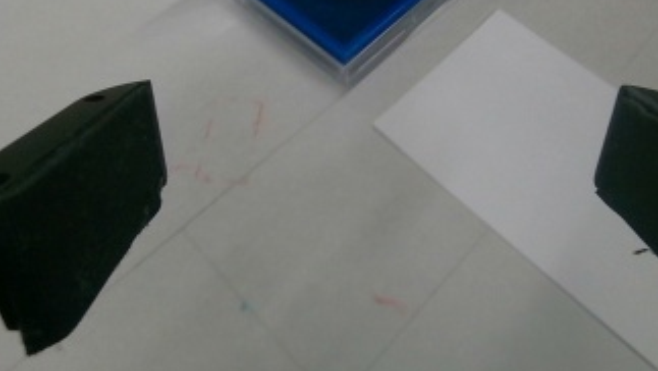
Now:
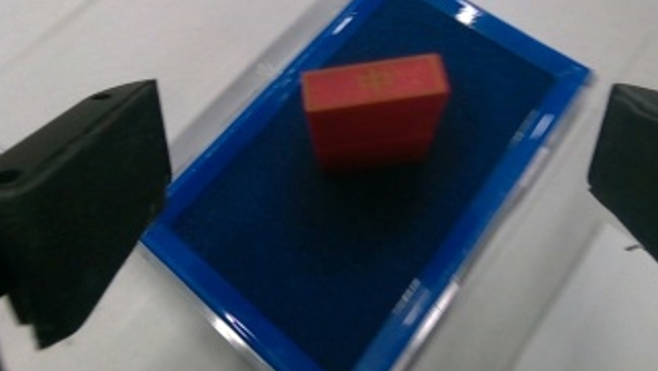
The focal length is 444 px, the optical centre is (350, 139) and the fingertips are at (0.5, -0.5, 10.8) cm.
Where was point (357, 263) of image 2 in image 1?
[356, 1]
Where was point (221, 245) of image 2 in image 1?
out of view
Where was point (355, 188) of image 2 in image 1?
out of view
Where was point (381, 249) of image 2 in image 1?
out of view
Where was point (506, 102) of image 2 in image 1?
out of view
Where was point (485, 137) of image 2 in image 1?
out of view
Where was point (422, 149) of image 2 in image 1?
out of view
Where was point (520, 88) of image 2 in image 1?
out of view
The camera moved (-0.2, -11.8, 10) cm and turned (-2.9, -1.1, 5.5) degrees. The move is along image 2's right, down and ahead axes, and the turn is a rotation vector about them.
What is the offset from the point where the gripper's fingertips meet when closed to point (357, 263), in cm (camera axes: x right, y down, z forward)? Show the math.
Same point in image 1: (356, 1)
Lens distortion: small
Corrected for the turn = (356, 1) rotated by (2.9, 1.1, -5.5) degrees = (350, -24)
Shift in y = -24 - 263 = -287 px
Pixels from centre = -24 - 139 = -163 px
Depth = (focal length * move down - pixels from centre * move ahead) / shift = (444 * (-11.8) - (-163) * 10) / (-287) = (-5239.2 - (-1630)) / (-287) = -3609.2 / (-287) = 12.6 cm
Right of the camera = (x - centre x) * depth / focal length = (357 - 350) * 12.6 / 444 = 0.2 cm
Down from the camera = (y - centre y) * depth / focal length = (263 - 139) * 12.6 / 444 = 3.5 cm
Offset = (right, down, depth) - fingertips = (0.2, 3.5, 12.6) - (0.5, -0.5, 10.8) = (-0.3, 4.0, 1.8) cm
Would closing now pinch that exact spot? no
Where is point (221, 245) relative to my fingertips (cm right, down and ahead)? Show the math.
Same point in image 1: out of view, so can't triangulate
Depth by eye: about 12.8 cm
Right of the camera = (x - centre x) * depth / focal length = (221 - 350) * 12.8 / 444 = -3.7 cm
Down from the camera = (y - centre y) * depth / focal length = (245 - 139) * 12.8 / 444 = 3.1 cm
Offset = (right, down, depth) - fingertips = (-3.7, 3.1, 12.8) - (0.5, -0.5, 10.8) = (-4.2, 3.6, 2.0) cm
Would closing now pinch that exact spot? no
